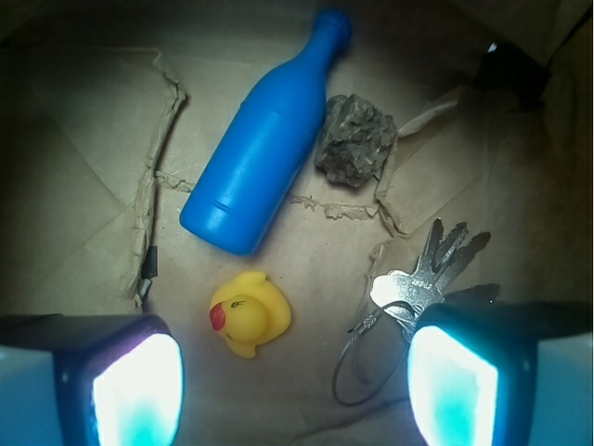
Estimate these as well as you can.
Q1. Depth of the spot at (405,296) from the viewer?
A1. 5.5 inches

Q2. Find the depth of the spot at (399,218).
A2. 5.6 inches

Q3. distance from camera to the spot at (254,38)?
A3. 5.6 inches

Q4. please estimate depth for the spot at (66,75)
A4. 5.3 inches

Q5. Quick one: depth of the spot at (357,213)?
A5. 5.6 inches

